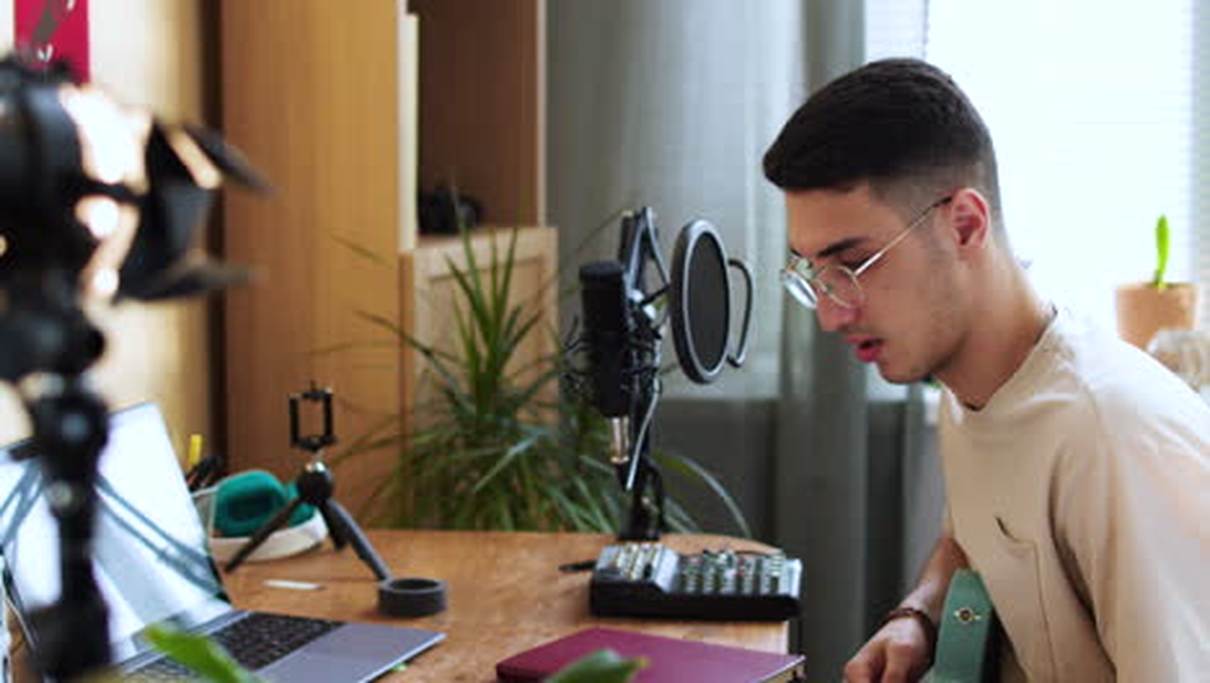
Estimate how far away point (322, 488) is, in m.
1.979
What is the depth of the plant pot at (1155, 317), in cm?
283.7
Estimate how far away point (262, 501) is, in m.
2.049
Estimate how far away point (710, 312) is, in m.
1.791
